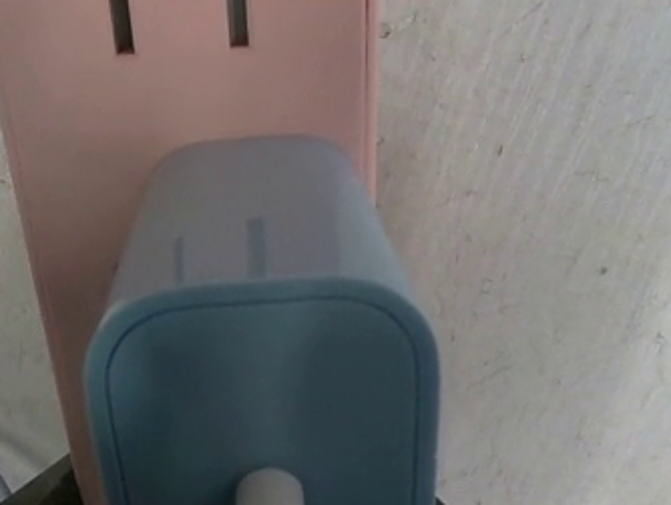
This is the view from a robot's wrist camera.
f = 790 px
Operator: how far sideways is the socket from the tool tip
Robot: 0.2in to the left
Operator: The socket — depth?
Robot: Approximately 3.6in
